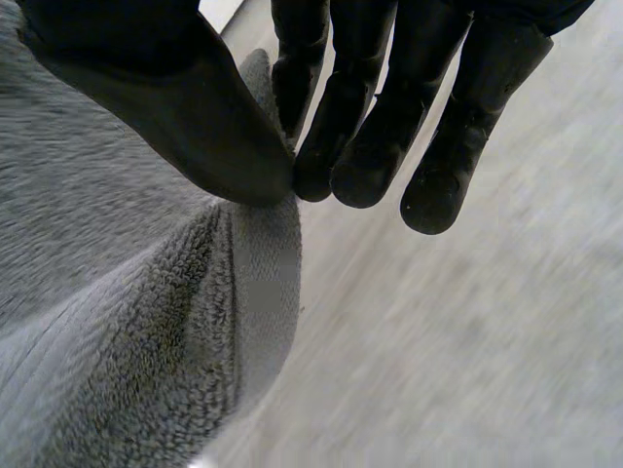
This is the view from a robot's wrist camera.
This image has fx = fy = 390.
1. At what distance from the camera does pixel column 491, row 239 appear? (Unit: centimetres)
55.0 centimetres
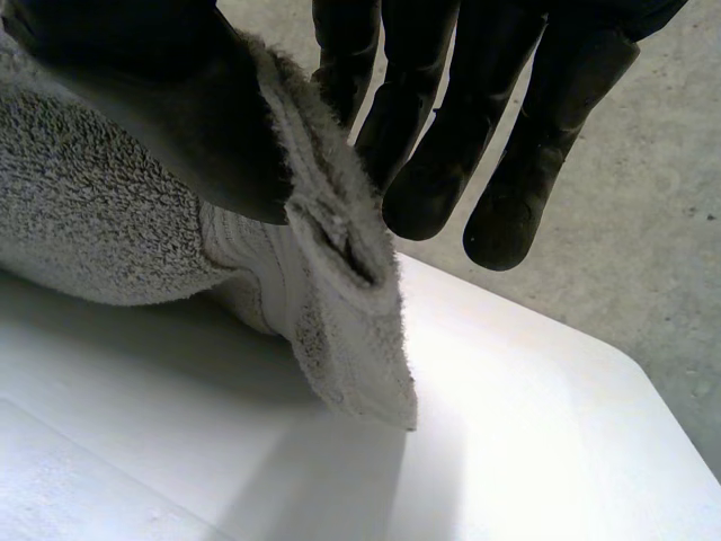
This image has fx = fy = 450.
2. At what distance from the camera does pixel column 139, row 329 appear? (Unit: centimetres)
28.7 centimetres
